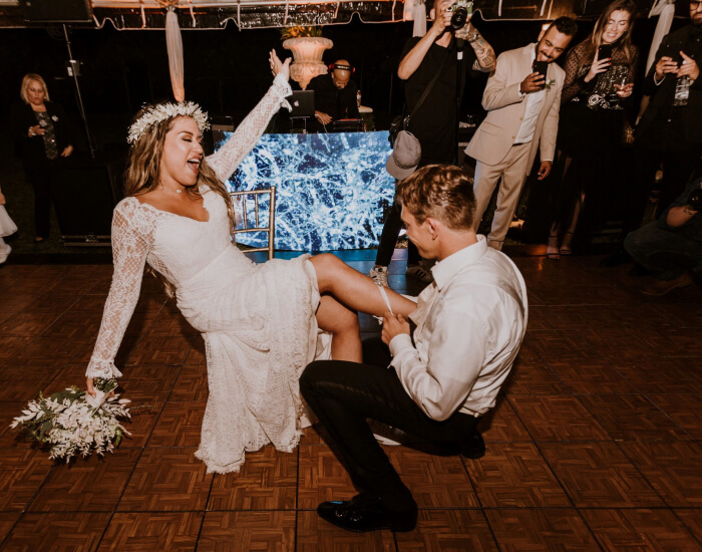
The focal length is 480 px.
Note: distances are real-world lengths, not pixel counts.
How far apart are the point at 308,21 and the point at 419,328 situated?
18.4 ft

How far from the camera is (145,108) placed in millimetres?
2047

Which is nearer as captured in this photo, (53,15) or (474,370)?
(474,370)

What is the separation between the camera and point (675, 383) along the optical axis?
2.55 m

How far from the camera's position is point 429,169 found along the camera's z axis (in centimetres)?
152

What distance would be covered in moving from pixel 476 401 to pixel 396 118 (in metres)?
2.44

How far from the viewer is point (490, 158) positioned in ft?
11.7

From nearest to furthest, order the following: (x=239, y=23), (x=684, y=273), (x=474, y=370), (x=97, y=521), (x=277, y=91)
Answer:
(x=474, y=370) → (x=97, y=521) → (x=277, y=91) → (x=684, y=273) → (x=239, y=23)

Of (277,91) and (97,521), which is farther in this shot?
(277,91)

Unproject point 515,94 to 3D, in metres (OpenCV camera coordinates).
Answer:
(1.15, -1.26, 3.32)

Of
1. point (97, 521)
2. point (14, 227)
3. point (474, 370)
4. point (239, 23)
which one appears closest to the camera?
point (474, 370)

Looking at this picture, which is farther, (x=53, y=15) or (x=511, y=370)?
(x=53, y=15)

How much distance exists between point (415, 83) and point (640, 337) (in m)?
2.22

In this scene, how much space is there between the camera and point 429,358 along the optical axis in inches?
52.2

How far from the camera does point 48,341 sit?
2.91 metres

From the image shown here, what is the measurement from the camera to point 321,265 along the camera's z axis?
1.86 m

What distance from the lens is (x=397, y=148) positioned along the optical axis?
10.9 ft

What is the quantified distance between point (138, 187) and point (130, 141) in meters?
0.28

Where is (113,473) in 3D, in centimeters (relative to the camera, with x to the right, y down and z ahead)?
(-98, 81, 196)

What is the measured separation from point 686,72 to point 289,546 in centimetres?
406

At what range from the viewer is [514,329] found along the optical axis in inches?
54.6

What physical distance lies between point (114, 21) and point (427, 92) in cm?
499

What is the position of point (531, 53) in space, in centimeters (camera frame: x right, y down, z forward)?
(129, -159, 341)
